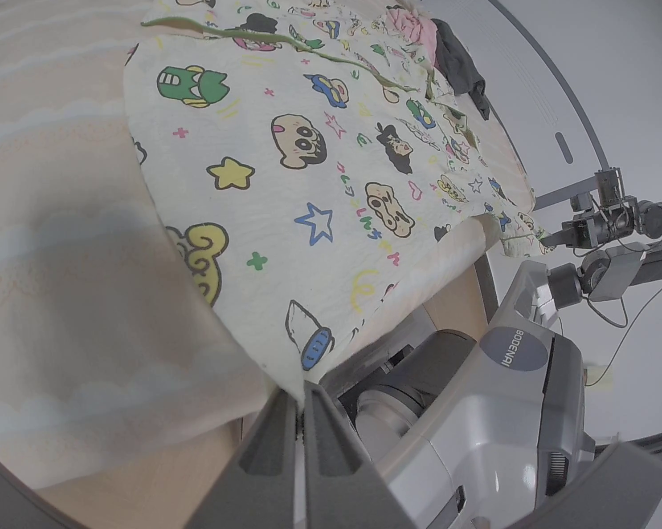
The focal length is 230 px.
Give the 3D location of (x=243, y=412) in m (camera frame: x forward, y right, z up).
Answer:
(0.111, -0.048, -0.084)

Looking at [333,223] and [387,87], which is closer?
[333,223]

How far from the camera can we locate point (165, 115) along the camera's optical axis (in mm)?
107

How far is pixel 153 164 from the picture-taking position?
91mm

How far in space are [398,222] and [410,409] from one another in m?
0.20

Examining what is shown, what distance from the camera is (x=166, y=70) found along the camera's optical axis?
0.320ft

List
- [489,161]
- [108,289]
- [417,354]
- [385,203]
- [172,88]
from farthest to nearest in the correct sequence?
[489,161] → [417,354] → [385,203] → [172,88] → [108,289]

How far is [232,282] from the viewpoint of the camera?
4.51 inches

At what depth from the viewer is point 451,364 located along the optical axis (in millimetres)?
275

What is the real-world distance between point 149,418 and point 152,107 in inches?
6.63

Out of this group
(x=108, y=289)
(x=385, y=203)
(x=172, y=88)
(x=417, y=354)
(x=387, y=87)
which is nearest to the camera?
(x=108, y=289)

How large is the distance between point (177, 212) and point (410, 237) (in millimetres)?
185

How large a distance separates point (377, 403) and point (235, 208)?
262 mm

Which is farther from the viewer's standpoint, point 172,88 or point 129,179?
point 172,88

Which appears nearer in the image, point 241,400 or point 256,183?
point 241,400

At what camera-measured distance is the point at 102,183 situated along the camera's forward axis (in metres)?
0.08

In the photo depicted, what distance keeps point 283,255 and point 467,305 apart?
4.560 ft

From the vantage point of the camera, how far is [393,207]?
0.21 m

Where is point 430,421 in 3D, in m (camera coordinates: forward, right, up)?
(0.156, 0.082, -0.122)

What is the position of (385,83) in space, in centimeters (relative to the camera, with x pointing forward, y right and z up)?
(24.8, 7.6, 22.8)

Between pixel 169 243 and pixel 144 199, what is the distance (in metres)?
0.03

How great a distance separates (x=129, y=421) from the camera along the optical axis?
0.07m

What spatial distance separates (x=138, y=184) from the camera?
0.09 meters
